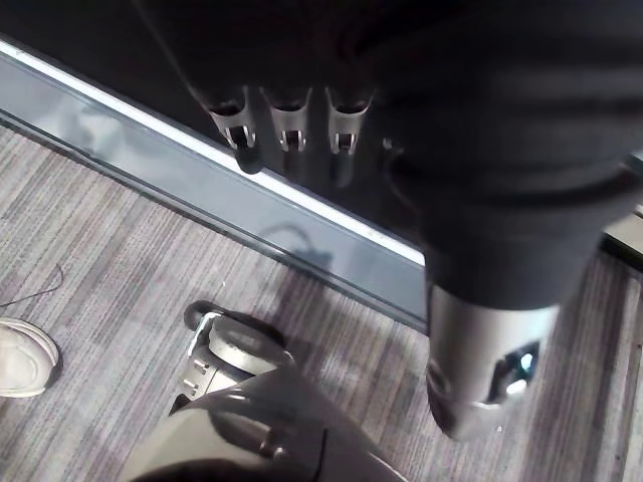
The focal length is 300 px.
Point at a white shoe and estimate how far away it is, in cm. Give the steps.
Pixel: (27, 351)
Edges: (29, 324), (29, 396)
Apparent size = 396 - 324 = 72 px
Real size: about 11.1 cm
Distance from the camera = focal length * real size / apparent size = 300 * 11.1 / 72 = 46.2 cm
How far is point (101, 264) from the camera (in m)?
0.53
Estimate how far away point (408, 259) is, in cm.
47.0
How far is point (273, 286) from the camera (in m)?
0.56
